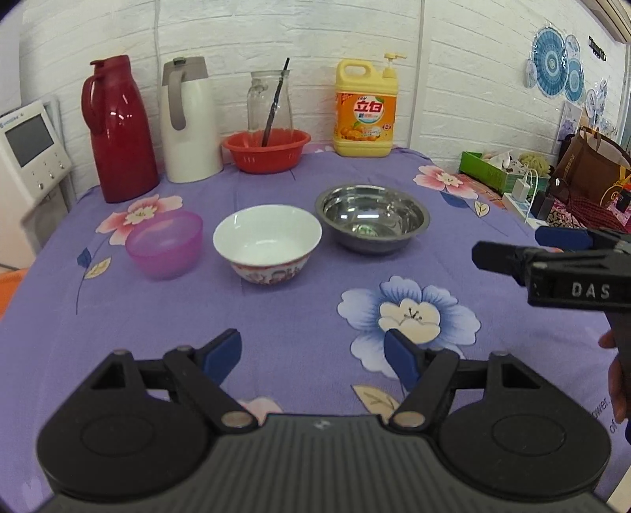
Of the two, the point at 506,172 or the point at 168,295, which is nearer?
the point at 168,295

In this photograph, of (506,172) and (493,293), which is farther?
(506,172)

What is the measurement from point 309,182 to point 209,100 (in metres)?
0.26

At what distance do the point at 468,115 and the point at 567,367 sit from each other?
83.6cm

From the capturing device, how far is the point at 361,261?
0.35 metres

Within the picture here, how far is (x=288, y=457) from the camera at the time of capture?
48 mm

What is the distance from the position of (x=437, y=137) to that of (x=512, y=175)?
0.840 feet

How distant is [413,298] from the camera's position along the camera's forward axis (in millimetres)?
299

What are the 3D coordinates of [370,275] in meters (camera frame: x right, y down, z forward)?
(0.050, 0.015, 0.326)

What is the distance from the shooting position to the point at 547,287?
117 mm

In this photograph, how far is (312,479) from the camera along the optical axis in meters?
0.04

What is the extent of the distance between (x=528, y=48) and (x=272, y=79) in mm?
953

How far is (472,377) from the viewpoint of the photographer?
86 mm

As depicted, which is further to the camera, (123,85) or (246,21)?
(246,21)

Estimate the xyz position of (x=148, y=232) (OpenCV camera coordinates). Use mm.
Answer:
(-223, -37, 321)

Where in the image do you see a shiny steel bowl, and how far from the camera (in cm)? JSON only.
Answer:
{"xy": [372, 218], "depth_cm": 39.3}

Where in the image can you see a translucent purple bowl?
(165,243)

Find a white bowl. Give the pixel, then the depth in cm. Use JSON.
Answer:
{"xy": [267, 243], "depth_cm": 34.0}

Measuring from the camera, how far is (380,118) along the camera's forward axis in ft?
1.99

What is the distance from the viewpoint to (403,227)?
0.37 meters
